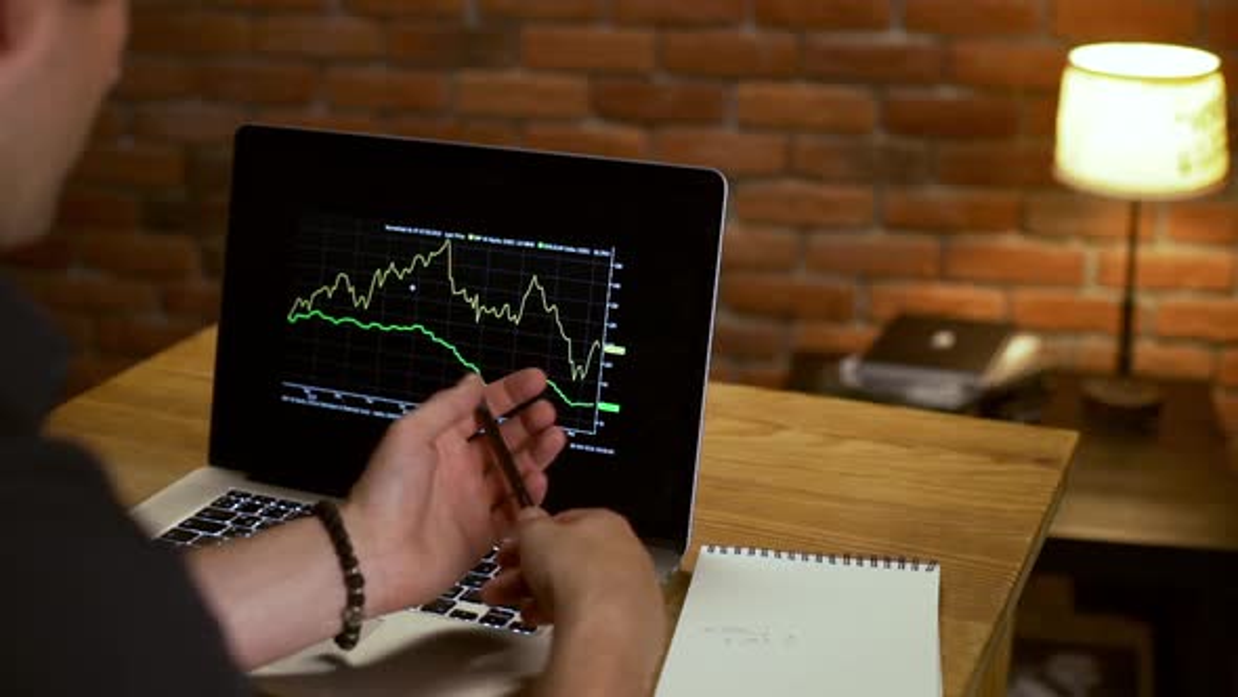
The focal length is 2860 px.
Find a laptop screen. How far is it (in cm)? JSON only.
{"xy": [462, 303], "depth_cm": 184.2}
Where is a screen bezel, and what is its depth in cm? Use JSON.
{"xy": [525, 173], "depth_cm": 183.2}
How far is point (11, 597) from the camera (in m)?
1.25
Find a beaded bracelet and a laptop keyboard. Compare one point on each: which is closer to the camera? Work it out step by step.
Beaded bracelet: pixel (349, 576), depth: about 165.6 cm
Laptop keyboard: pixel (282, 511), depth: about 184.7 cm
Compare the depths: 165.6 < 184.7
Answer: beaded bracelet
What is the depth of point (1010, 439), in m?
2.00
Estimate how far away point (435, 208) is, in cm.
185.0
